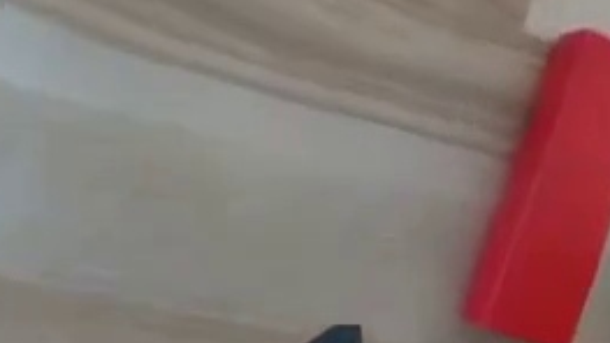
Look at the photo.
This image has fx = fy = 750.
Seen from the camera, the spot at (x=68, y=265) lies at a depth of 16.5 centimeters.
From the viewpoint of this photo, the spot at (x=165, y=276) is 16.9 centimeters away.
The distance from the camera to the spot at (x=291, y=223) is 17.4 centimeters.
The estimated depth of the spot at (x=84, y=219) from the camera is 16.6 centimeters.
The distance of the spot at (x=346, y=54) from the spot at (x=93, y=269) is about 7.1 centimeters.
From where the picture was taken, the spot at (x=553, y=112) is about 17.4 centimeters away.
